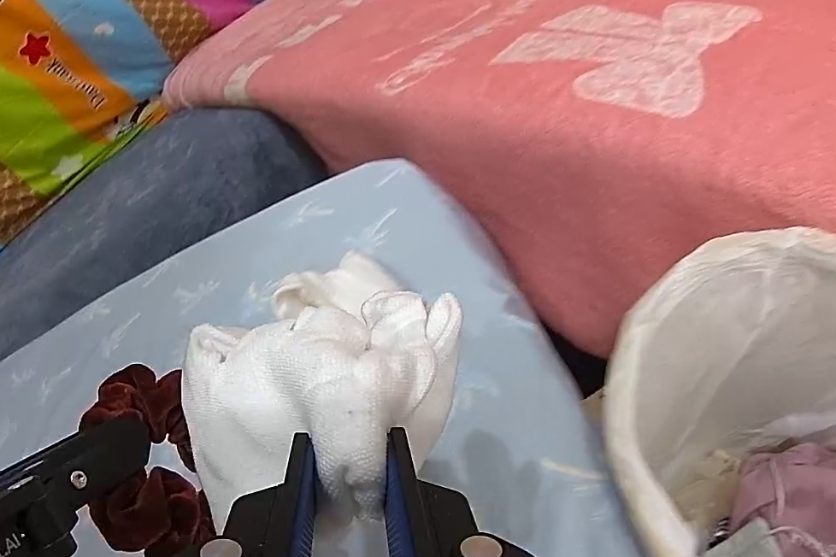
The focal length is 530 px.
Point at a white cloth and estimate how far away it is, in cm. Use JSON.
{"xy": [322, 372], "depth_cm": 12.0}
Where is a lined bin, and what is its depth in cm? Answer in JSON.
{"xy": [673, 347], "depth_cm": 26.1}
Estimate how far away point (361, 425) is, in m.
0.118
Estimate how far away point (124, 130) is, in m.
0.983
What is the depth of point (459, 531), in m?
0.086
